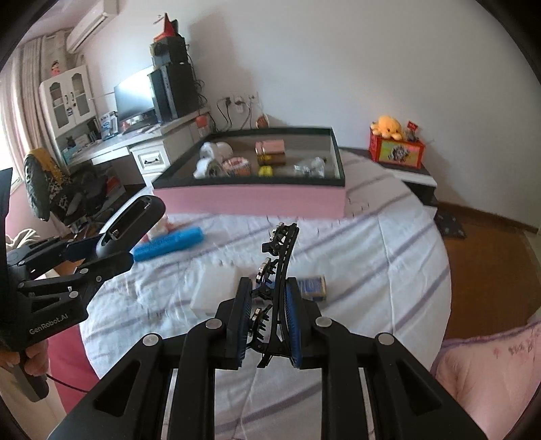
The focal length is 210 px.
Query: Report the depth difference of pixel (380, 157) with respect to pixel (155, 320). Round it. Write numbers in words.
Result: thirty-three inches
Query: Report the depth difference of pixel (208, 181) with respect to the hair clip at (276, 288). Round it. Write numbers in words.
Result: six inches
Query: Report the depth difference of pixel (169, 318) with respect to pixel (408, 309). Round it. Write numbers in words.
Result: one inch
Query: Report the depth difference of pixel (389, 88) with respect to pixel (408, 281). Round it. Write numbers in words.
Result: twenty-eight inches
